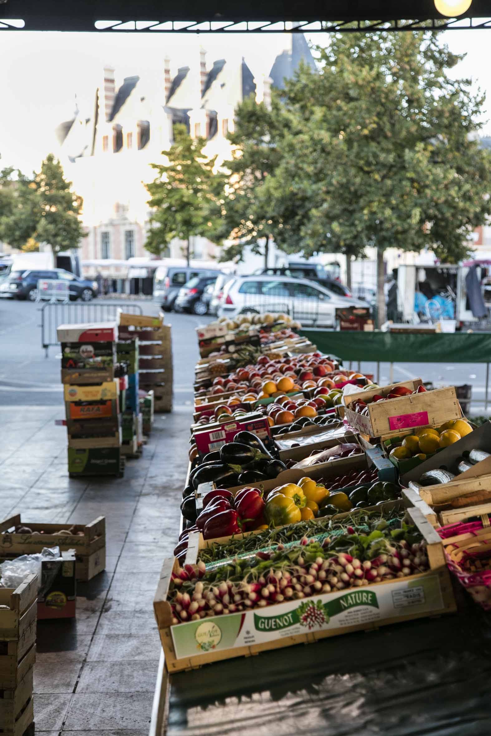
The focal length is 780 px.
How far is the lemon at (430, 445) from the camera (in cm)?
353.1
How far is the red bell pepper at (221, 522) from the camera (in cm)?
298.6
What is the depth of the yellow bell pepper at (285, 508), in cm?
312.3
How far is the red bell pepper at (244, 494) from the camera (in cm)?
330.5
